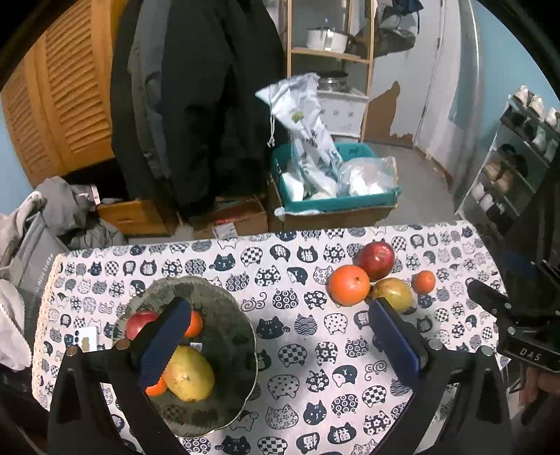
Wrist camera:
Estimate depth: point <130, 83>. approximately 328 millimetres
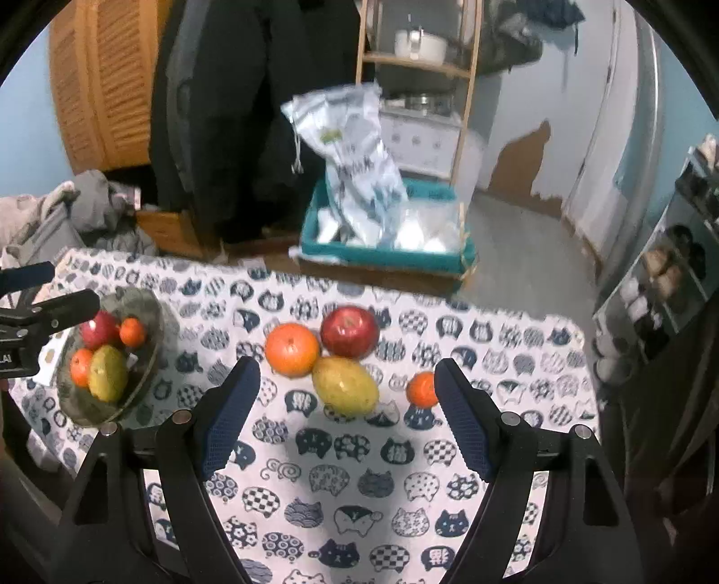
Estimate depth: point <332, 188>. approximately 538 millimetres
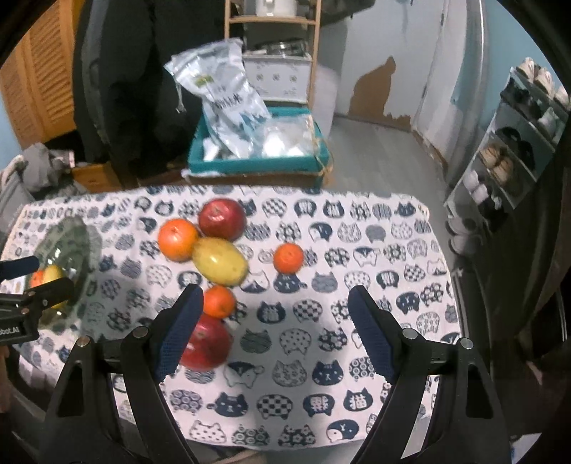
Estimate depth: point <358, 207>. approximately 377 millimetres
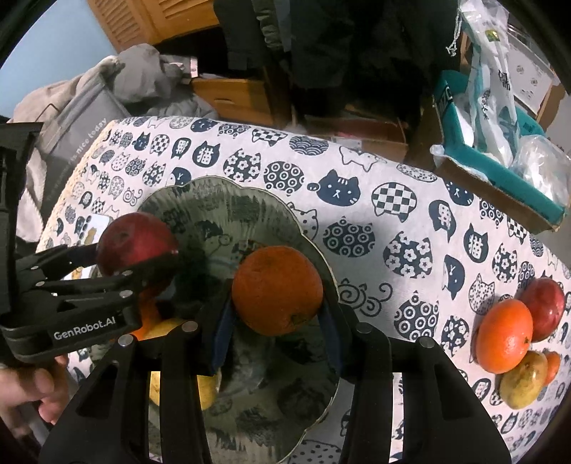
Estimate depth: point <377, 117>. approximately 525 millimetres
